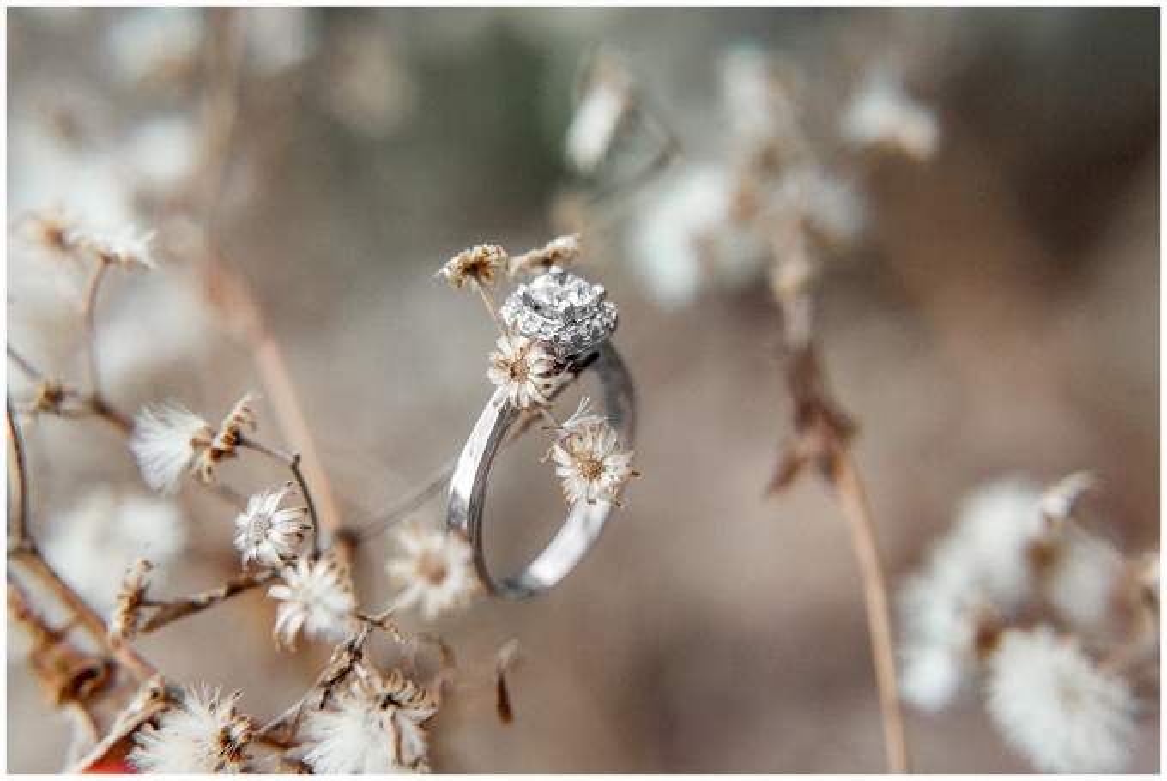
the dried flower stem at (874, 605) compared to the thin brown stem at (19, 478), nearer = thin brown stem
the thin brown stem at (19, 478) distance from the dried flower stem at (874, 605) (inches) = 2.7
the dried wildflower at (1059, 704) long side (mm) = 15
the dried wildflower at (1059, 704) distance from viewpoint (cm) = 8.6
